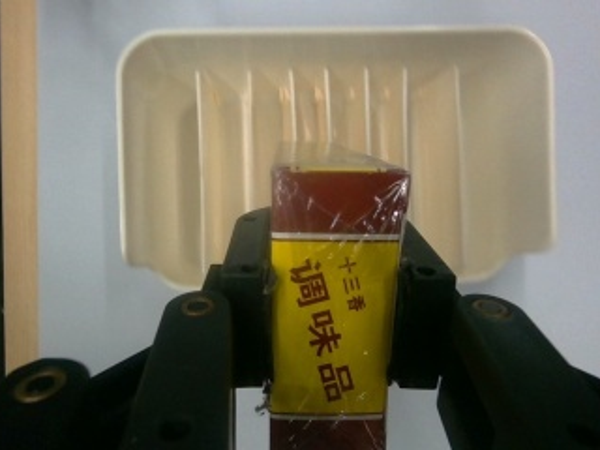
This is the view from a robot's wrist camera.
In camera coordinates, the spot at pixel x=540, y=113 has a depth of 23cm.
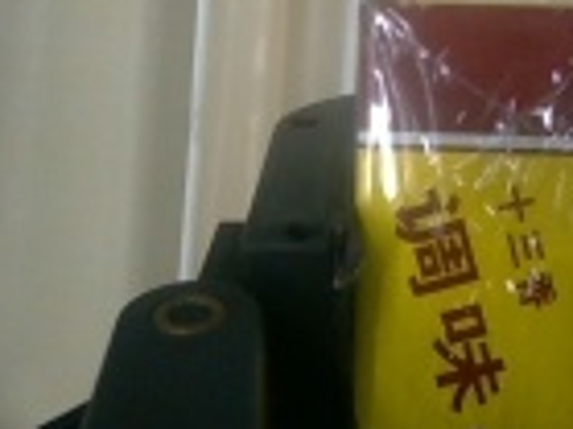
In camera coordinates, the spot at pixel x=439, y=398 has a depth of 8cm.
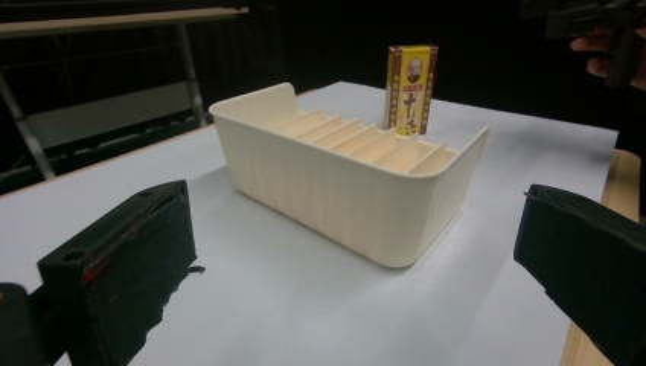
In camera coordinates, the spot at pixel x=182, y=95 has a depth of 178cm.
